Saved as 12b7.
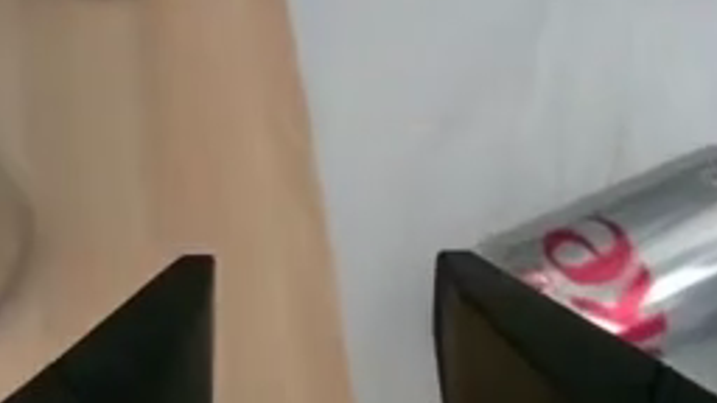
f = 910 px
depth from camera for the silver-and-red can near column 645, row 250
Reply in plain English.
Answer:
From the lens, the silver-and-red can near column 645, row 250 is about 0.340m away.
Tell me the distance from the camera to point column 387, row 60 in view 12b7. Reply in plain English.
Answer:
The camera depth at point column 387, row 60 in view 12b7 is 0.415m.
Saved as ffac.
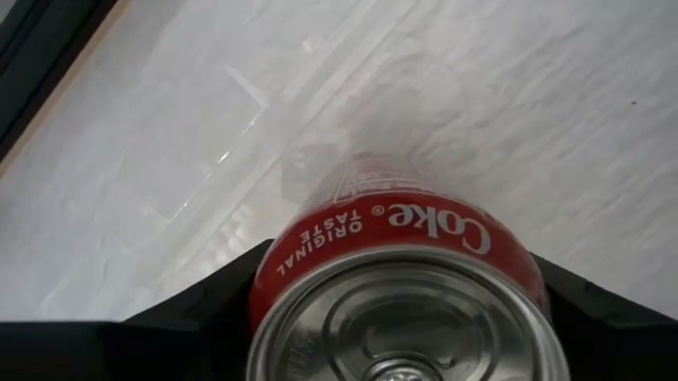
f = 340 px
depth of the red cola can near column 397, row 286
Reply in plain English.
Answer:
The z-distance from the camera to the red cola can near column 397, row 286 is 0.065m.
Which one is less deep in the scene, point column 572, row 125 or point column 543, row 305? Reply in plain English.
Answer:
Looking at point column 572, row 125 and point column 543, row 305, what sits nearer the lens is point column 543, row 305.
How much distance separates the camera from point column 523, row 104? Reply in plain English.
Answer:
The distance between the lens and point column 523, row 104 is 0.159m.
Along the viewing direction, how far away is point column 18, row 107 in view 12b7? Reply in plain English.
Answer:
The distance from the camera to point column 18, row 107 in view 12b7 is 0.235m.
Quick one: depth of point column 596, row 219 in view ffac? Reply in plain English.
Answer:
Measured from the camera, point column 596, row 219 in view ffac is 0.169m away.
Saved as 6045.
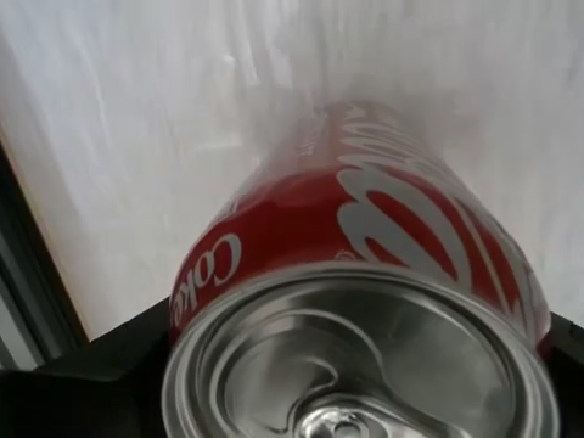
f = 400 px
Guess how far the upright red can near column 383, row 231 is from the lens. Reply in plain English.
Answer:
The camera's distance to the upright red can near column 383, row 231 comes out to 0.060m.
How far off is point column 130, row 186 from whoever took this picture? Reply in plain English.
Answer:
Point column 130, row 186 appears at a camera distance of 0.180m.
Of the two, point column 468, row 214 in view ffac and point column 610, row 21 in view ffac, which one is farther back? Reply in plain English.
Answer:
Given point column 468, row 214 in view ffac and point column 610, row 21 in view ffac, the farther one from the lens is point column 610, row 21 in view ffac.
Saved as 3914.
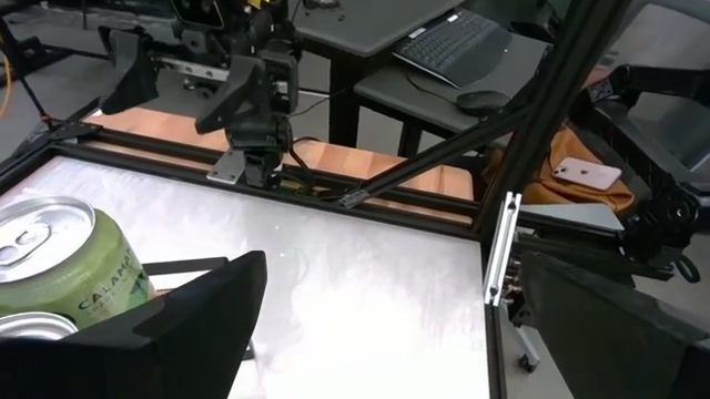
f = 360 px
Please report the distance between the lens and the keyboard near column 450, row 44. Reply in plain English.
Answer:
The keyboard near column 450, row 44 appears at a camera distance of 0.854m.
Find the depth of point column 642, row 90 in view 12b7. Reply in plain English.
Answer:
Seen from the camera, point column 642, row 90 in view 12b7 lies at a depth of 0.429m.
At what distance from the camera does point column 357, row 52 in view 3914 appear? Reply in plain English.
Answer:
From the look of it, point column 357, row 52 in view 3914 is 0.704m from the camera.
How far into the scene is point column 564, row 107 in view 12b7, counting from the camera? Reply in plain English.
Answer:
Point column 564, row 107 in view 12b7 appears at a camera distance of 0.421m.
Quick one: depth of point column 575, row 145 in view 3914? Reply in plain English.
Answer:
Looking through the camera, point column 575, row 145 in view 3914 is about 0.968m away.
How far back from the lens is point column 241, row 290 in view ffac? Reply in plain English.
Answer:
The photo places point column 241, row 290 in view ffac at a depth of 0.074m.
